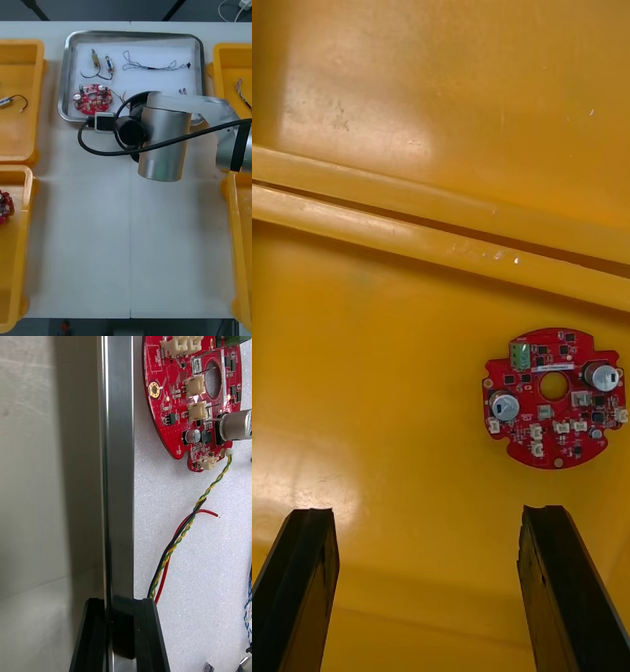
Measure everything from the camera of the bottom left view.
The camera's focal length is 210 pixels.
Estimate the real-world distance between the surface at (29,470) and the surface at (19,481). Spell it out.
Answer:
Six millimetres
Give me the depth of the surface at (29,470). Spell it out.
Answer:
Eighty-five millimetres
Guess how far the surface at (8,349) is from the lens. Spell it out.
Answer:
Seventy-four millimetres
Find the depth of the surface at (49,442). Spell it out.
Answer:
Eighty-eight millimetres
